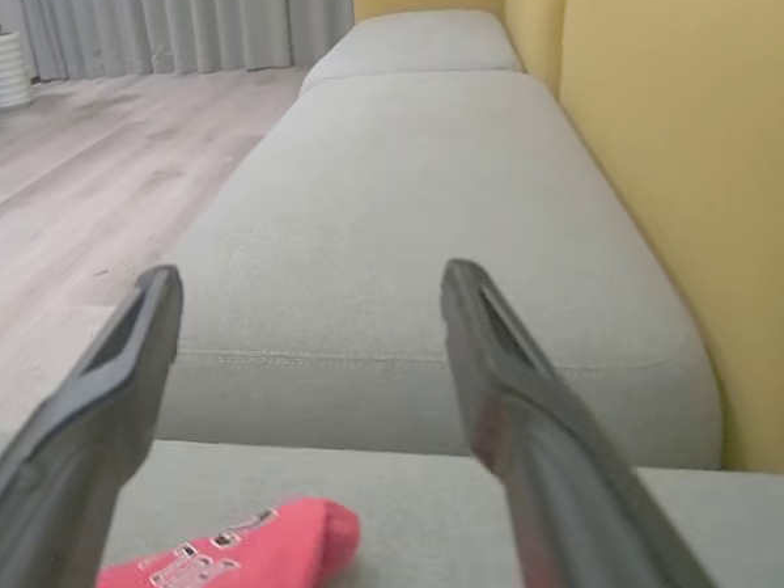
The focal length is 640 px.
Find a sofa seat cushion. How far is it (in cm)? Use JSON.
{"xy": [415, 169], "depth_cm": 86.6}
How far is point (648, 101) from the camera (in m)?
0.787
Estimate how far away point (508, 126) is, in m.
1.038
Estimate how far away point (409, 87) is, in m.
1.350
